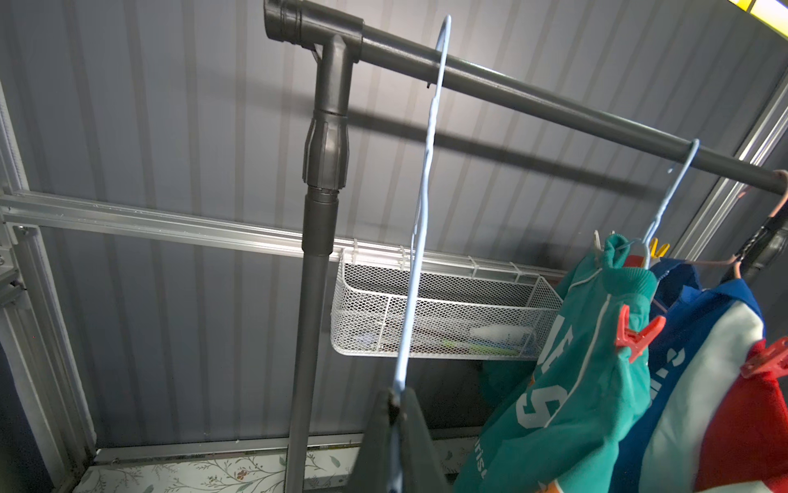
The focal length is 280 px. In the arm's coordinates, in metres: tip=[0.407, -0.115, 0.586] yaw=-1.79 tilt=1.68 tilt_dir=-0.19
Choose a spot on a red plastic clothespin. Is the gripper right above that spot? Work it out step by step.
Red plastic clothespin: at (633, 339)
Where the gripper would land: (394, 402)
Offset right in the picture: about 0.203 m
Offset up in the picture: about 0.114 m
Picture right, in the arm's axes = (cos(yaw), sin(yaw)) = (cos(-1.79), sin(-1.79)) = (-0.217, -0.976)
Picture up, in the arm's axes = (-sin(yaw), cos(yaw)) = (0.976, -0.217)
Move = offset right * picture right + offset up * picture up = 0.203 * (-0.217, -0.976) + 0.114 * (0.976, -0.217) = (0.067, -0.223) m
Goal = tip + move = (0.407, -0.115) + (0.067, -0.223) = (0.474, -0.338) m
Length of the move = sqrt(0.067^2 + (-0.223)^2) = 0.233 m
Lined up (within 0.02 m)? 0.233 >= 0.02, so no
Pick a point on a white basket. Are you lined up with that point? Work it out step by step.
White basket: at (480, 319)
Where the gripper would land: (394, 402)
Offset right in the picture: about 0.198 m
Offset up in the picture: about 0.349 m
Picture right, in the arm's axes = (cos(yaw), sin(yaw)) = (cos(-1.79), sin(-1.79)) = (-0.217, -0.976)
Picture up, in the arm's axes = (-sin(yaw), cos(yaw)) = (0.976, -0.217)
Move = offset right * picture right + offset up * picture up = 0.198 * (-0.217, -0.976) + 0.349 * (0.976, -0.217) = (0.298, -0.269) m
Goal = tip + move = (0.407, -0.115) + (0.298, -0.269) = (0.705, -0.384) m
Length of the move = sqrt(0.298^2 + (-0.269)^2) = 0.401 m
Lined up (within 0.02 m)? 0.401 >= 0.02, so no
